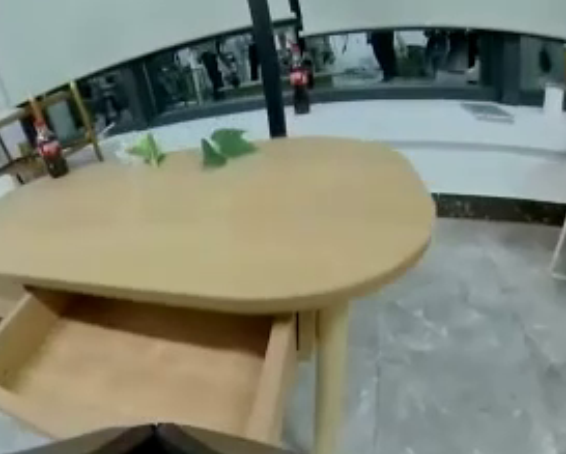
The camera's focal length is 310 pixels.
[request] What's the depth of the surface at 52,336 in this frame? Tell me briefly.
[reply] Looks like 0.327 m.
[request] What's the depth of the surface at 11,320 in this frame? Tell me briefly.
[reply] Looks like 0.276 m.
[request] What's the depth of the surface at 347,7 in this frame? Tell me briefly.
[reply] Looks like 1.140 m.
[request] What's the depth of the surface at 191,158 in this frame? Tell me briefly.
[reply] Looks like 0.629 m.
[request] What's the depth of the surface at 148,100 in this frame? Tell me briefly.
[reply] Looks like 1.476 m.
[request] What's the depth of the surface at 411,384 in this frame? Tell me briefly.
[reply] Looks like 0.660 m.
[request] Please tell me the depth of the surface at 374,233 as seen from the camera. Tell me briefly.
[reply] The surface at 374,233 sits about 0.330 m away.
